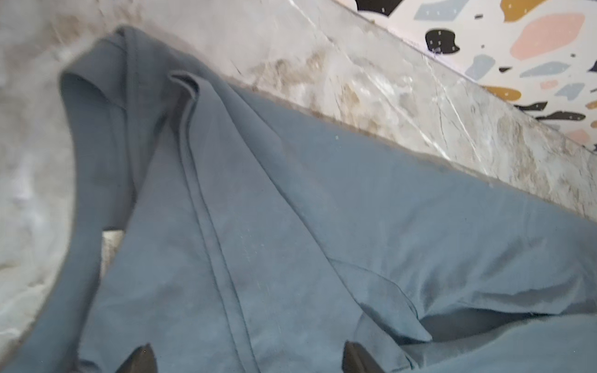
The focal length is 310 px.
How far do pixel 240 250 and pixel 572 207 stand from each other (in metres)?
0.49

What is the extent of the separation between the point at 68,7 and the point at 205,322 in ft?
0.61

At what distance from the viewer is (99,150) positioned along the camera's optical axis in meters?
0.16

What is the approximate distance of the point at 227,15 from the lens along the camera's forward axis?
0.21m

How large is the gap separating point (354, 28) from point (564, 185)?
14.93 inches

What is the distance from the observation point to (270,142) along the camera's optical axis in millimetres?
220

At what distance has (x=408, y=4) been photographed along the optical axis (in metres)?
0.31

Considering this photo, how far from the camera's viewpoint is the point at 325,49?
0.26 m

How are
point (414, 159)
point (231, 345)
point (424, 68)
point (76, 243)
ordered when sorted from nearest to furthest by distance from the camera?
point (76, 243), point (231, 345), point (414, 159), point (424, 68)

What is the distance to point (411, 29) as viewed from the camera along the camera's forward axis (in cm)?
34.2

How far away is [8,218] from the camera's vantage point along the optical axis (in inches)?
5.20

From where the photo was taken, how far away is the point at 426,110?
0.33m

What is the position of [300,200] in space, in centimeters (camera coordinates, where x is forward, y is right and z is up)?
(23.0, 0.0, -1.0)

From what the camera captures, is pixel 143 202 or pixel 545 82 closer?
pixel 143 202

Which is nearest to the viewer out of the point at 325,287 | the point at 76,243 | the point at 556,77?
the point at 76,243

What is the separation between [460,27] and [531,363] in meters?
0.34

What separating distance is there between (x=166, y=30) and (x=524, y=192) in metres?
0.42

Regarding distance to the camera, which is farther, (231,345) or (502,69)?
(502,69)

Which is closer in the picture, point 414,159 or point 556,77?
point 414,159

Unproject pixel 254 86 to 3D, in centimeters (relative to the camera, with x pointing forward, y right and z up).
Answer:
(22.0, -3.3, 6.7)

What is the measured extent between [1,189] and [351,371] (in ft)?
0.56

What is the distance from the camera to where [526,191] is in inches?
16.41

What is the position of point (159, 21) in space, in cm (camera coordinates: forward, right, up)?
(18.5, -8.8, 9.7)
